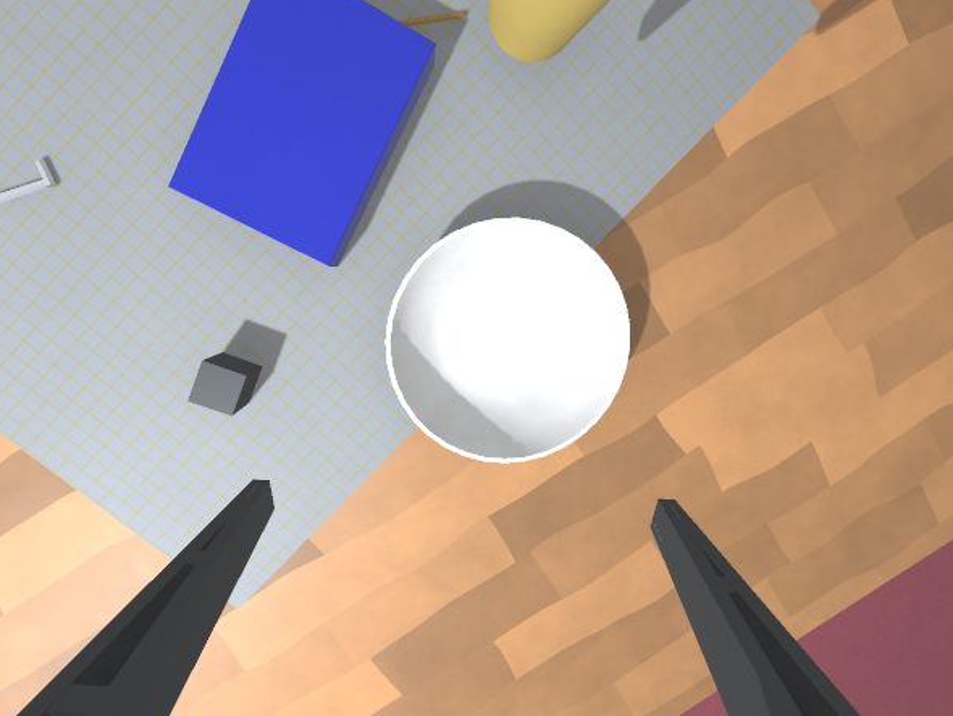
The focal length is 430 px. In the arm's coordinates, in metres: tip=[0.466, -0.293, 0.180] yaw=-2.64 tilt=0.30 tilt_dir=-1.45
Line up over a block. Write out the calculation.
Block: at (225, 383)
Spot straight below the gripper: (434, 346)
Offset right in the picture ~ -0.129 m
Offset up in the picture ~ -0.023 m
Picture right, in the arm's axes = (cos(yaw), sin(yaw)) = (cos(-2.64), sin(-2.64)) = (-0.877, -0.481)
Picture up, in the arm's axes = (-sin(yaw), cos(yaw)) = (0.481, -0.877)
Move = offset right * picture right + offset up * picture up = -0.129 * (-0.877, -0.481) + (-0.023) * (0.481, -0.877) = (0.102, 0.082) m
Goal = tip + move = (0.466, -0.293) + (0.102, 0.082) = (0.568, -0.211) m
Length of the move = sqrt(0.102**2 + 0.082**2) = 0.131 m
Already lined up (within 0.02 m)? 0.131 >= 0.02, so no
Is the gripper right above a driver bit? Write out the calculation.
Driver bit: at (433, 18)
Spot straight below the gripper: (434, 346)
Offset right in the picture ~ -0.006 m
Offset up in the picture ~ 0.210 m
Picture right, in the arm's axes = (cos(yaw), sin(yaw)) = (cos(-2.64), sin(-2.64)) = (-0.877, -0.481)
Picture up, in the arm's axes = (-sin(yaw), cos(yaw)) = (0.481, -0.877)
Move = offset right * picture right + offset up * picture up = -0.006 * (-0.877, -0.481) + 0.210 * (0.481, -0.877) = (0.106, -0.181) m
Goal = tip + move = (0.466, -0.293) + (0.106, -0.181) = (0.572, -0.474) m
Length of the move = sqrt(0.106**2 + (-0.181)**2) = 0.210 m
Lined up (within 0.02 m)? 0.210 >= 0.02, so no
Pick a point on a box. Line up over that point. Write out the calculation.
Box: at (304, 112)
Spot straight below the gripper: (434, 346)
Offset right in the picture ~ -0.080 m
Offset up in the picture ~ 0.140 m
Picture right, in the arm's axes = (cos(yaw), sin(yaw)) = (cos(-2.64), sin(-2.64)) = (-0.877, -0.481)
Picture up, in the arm's axes = (-sin(yaw), cos(yaw)) = (0.481, -0.877)
Move = offset right * picture right + offset up * picture up = -0.080 * (-0.877, -0.481) + 0.140 * (0.481, -0.877) = (0.138, -0.084) m
Goal = tip + move = (0.466, -0.293) + (0.138, -0.084) = (0.604, -0.377) m
Length of the move = sqrt(0.138**2 + (-0.084)**2) = 0.162 m
Already lined up (within 0.02 m)? 0.162 >= 0.02, so no
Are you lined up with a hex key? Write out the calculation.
Hex key: at (28, 188)
Spot straight below the gripper: (434, 346)
Offset right in the picture ~ -0.251 m
Offset up in the picture ~ 0.092 m
Picture right, in the arm's axes = (cos(yaw), sin(yaw)) = (cos(-2.64), sin(-2.64)) = (-0.877, -0.481)
Picture up, in the arm's axes = (-sin(yaw), cos(yaw)) = (0.481, -0.877)
Move = offset right * picture right + offset up * picture up = -0.251 * (-0.877, -0.481) + 0.092 * (0.481, -0.877) = (0.264, 0.040) m
Goal = tip + move = (0.466, -0.293) + (0.264, 0.040) = (0.730, -0.253) m
Length of the move = sqrt(0.264**2 + 0.040**2) = 0.267 m
Lined up (within 0.02 m)? 0.267 >= 0.02, so no
